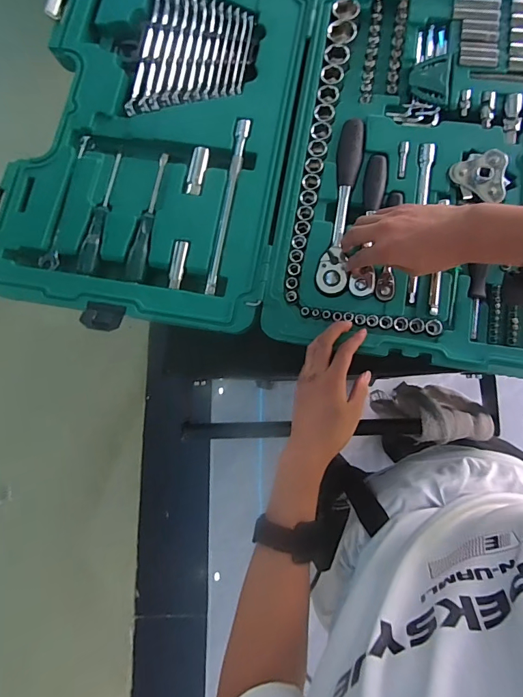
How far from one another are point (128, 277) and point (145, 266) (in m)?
0.026

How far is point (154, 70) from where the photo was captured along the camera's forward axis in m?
0.554

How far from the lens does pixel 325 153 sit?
50.5 cm

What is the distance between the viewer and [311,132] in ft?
1.660

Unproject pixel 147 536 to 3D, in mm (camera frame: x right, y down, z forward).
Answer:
(-366, 611, 1453)

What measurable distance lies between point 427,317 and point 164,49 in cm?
54.3

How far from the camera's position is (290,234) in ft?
1.637

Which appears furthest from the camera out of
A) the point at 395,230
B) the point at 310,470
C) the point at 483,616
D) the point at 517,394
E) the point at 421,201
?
the point at 517,394

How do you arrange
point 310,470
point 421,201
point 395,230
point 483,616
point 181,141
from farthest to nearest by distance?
point 181,141
point 421,201
point 310,470
point 395,230
point 483,616

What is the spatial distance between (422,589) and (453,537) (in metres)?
0.060

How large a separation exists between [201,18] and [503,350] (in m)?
0.632

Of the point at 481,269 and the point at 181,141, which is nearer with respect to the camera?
the point at 481,269

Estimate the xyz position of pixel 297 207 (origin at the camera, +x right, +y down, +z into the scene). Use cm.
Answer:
(4.9, -18.9, 50.1)

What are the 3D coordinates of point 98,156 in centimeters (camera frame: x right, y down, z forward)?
(-22.6, -27.3, 55.5)

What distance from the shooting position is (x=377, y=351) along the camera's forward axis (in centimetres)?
46.5

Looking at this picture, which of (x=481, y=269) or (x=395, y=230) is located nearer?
(x=395, y=230)

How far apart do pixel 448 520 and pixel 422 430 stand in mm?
184

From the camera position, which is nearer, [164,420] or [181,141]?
[181,141]

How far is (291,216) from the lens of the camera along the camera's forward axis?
1.644ft

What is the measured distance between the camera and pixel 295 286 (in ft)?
1.622

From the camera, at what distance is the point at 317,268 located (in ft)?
1.613

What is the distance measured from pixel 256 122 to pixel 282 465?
44.6 centimetres

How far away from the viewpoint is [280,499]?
42.1cm
